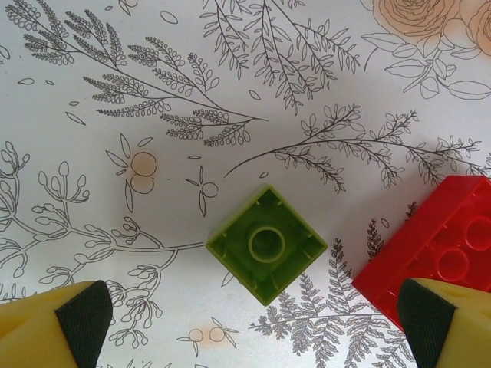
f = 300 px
Q1. After the red brick @ x=445, y=245 and the upside-down light green brick @ x=266, y=244 trade places, the red brick @ x=445, y=245 ends up on which side of where it started in the image, left or right?
A1. Left

Q2. With x counting up from the image's left edge, would assigning the upside-down light green brick @ x=266, y=244's x to the red brick @ x=445, y=245 by mistake give an x that is too small or too large?
A2. Too small

